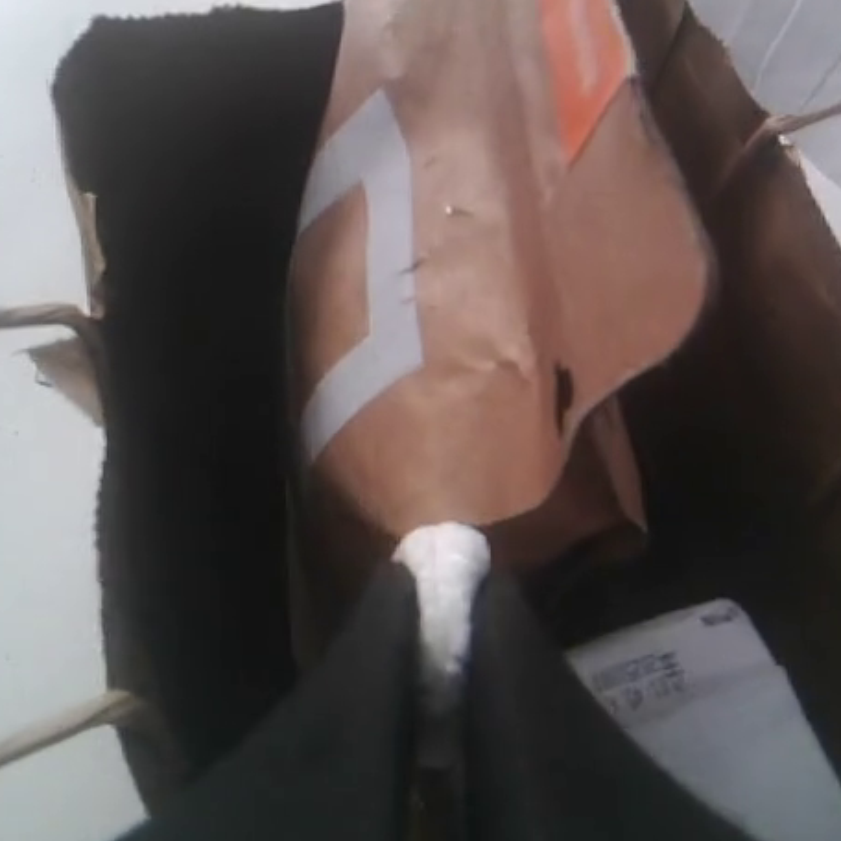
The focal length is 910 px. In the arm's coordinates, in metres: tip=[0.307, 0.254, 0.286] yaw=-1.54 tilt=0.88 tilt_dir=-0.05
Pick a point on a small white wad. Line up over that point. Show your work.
Small white wad: at (443, 568)
Spot straight below the gripper: (356, 819)
Error right in the picture ≈ -0.001 m
Error up in the picture ≈ 0.005 m
Picture right, in the arm's axes = (cos(yaw), sin(yaw)) = (cos(-1.54), sin(-1.54)) = (0.031, -1.000)
Picture up, in the arm's axes = (-sin(yaw), cos(yaw)) = (1.000, 0.031)
Move = error right × picture right + error up × picture up = -0.001 × (0.031, -1.000) + 0.005 × (1.000, 0.031) = (0.005, 0.001) m
New position = tip + move = (0.307, 0.254) + (0.005, 0.001) = (0.312, 0.255) m
Distance to move = √(0.005² + 0.001²) = 0.005 m
Lined up already (within 0.02 m)? 0.005 < 0.02, so yes
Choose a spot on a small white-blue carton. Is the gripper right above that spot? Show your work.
Small white-blue carton: at (705, 720)
Spot straight below the gripper: (356, 819)
Error right in the picture ≈ 0.044 m
Error up in the picture ≈ -0.006 m, ignoring height (the point only appears above the landing spot because of the viewpoint)
Picture right, in the arm's axes = (cos(yaw), sin(yaw)) = (cos(-1.54), sin(-1.54)) = (0.031, -1.000)
Picture up, in the arm's axes = (-sin(yaw), cos(yaw)) = (1.000, 0.031)
Move = error right × picture right + error up × picture up = 0.044 × (0.031, -1.000) + (-0.006) × (1.000, 0.031) = (-0.005, -0.044) m
New position = tip + move = (0.307, 0.254) + (-0.005, -0.044) = (0.302, 0.210) m
Distance to move = √((-0.005)² + (-0.044)²) = 0.044 m
Lined up (within 0.02 m)? 0.044 ≥ 0.02, so no
